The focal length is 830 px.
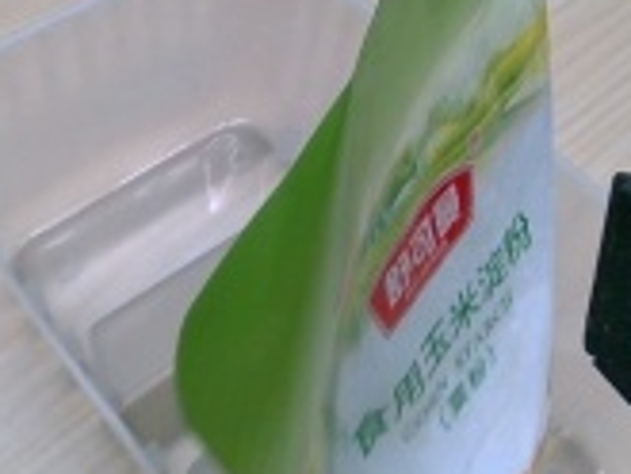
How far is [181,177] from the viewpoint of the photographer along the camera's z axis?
343mm

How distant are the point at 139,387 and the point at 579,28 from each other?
282 millimetres

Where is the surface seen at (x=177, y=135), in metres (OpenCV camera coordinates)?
(-0.059, -0.043, 0.346)

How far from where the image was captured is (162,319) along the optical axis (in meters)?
0.310

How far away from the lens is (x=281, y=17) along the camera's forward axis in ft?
1.035

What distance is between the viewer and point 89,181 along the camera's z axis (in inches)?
12.83

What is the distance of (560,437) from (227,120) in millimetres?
180

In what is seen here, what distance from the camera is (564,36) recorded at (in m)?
0.421

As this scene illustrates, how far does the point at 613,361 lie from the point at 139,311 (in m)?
0.231

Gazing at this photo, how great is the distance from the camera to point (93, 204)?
32.7 centimetres

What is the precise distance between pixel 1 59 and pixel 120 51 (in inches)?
1.89

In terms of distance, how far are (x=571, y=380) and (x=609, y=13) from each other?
0.727 feet

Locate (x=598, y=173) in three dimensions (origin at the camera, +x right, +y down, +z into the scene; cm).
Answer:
(12.2, -2.8, 37.6)

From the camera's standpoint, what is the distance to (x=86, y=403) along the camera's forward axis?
288 mm

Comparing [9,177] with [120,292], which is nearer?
[9,177]

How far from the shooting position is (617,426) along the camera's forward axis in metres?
0.297

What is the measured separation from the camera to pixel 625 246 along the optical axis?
10.1 centimetres

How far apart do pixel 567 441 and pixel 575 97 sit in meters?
0.169

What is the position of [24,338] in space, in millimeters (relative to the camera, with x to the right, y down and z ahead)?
(-108, 38, 298)
